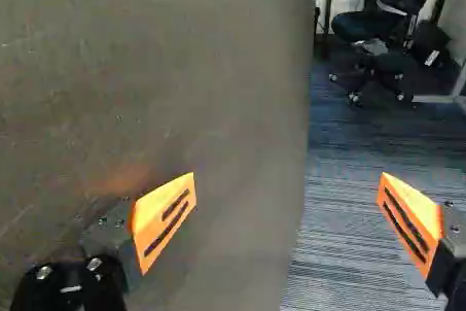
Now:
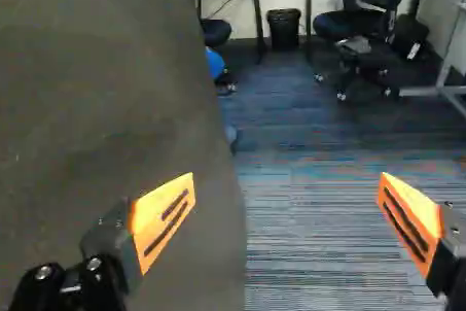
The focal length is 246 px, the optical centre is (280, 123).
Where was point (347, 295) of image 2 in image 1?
[341, 289]
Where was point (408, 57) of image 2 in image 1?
[426, 63]
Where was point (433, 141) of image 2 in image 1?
[442, 149]
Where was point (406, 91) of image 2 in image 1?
[420, 97]
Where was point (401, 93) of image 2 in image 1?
[415, 99]
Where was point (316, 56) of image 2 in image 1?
[332, 55]
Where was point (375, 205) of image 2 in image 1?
[376, 205]
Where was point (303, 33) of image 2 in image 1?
[321, 31]
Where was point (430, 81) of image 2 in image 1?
[445, 90]
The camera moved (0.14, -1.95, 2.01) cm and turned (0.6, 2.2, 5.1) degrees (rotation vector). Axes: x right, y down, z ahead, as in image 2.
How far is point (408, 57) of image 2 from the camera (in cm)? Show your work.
Match in image 1: (426, 63)
Lens distortion: small
With the camera's turn undone = (426, 63) rotated by (-0.6, -2.2, -5.1) degrees = (408, 55)
Parallax in y = 55 - 57 = -2 px, too small to triangulate
Depth by eye: about 238.3 cm
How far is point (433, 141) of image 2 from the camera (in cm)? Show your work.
Match in image 1: (442, 149)
Lens distortion: small
With the camera's turn undone = (442, 149) rotated by (-0.6, -2.2, -5.1) degrees = (431, 137)
Parallax in y = 137 - 141 = -4 px, too small to triangulate
Depth by eye: about 147.9 cm
